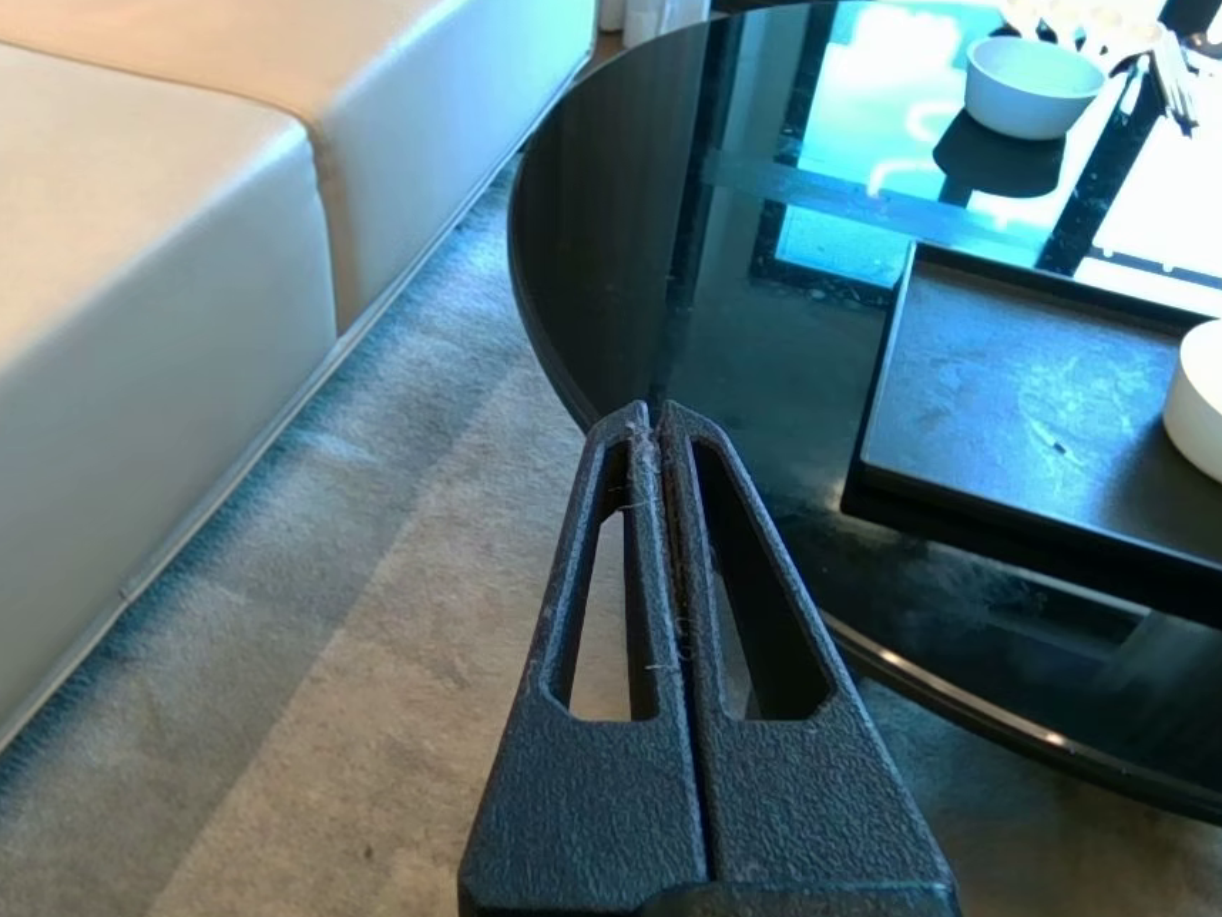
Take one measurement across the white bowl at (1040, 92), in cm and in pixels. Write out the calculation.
Physical size ≈ 10.2 cm
Edge pixels: (967, 74), (1087, 104)
Size in the image = √((1087 − 967)² + (104 − 74)²) = 124 px
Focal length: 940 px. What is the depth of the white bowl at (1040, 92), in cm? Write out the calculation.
Depth = focal length × physical size / size in the image = 940 × 10.2 / 124 = 77.3 cm
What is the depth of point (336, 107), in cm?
87.5
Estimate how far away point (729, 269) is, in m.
0.66
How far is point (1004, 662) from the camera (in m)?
0.45
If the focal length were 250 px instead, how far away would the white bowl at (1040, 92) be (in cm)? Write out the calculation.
Depth = focal length × physical size / size in the image = 250 × 10.2 / 124 = 20.6 cm
